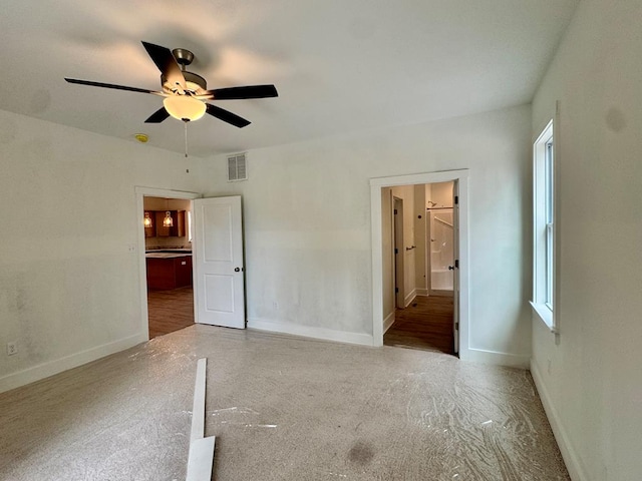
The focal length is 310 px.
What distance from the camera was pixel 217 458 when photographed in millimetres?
1934

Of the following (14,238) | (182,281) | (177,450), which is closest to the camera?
(177,450)

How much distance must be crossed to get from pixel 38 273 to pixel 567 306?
4542mm

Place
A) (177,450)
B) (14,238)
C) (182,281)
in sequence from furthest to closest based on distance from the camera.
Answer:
(182,281), (14,238), (177,450)

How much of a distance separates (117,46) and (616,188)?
109 inches

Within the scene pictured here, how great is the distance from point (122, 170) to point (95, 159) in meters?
0.31

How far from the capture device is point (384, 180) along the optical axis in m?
3.62

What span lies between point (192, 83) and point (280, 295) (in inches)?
119

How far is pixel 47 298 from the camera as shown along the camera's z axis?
3.19 m

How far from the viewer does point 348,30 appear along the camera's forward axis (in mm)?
1817

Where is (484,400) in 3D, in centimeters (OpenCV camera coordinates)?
(134, 131, 252)

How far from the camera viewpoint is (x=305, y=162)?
4105 mm

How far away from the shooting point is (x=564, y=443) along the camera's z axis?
186 centimetres

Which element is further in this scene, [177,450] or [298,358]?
[298,358]

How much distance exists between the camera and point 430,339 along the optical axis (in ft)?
13.1

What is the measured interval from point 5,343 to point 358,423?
333 cm

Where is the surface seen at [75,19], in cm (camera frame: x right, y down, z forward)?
(-134, -121, 168)

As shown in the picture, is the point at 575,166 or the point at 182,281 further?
the point at 182,281

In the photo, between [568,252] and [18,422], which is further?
[18,422]

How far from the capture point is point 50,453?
202cm

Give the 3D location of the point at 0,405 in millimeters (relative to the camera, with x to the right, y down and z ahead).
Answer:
(-2732, 1406, 2617)

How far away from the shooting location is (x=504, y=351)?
3158mm

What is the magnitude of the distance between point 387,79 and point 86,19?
196cm
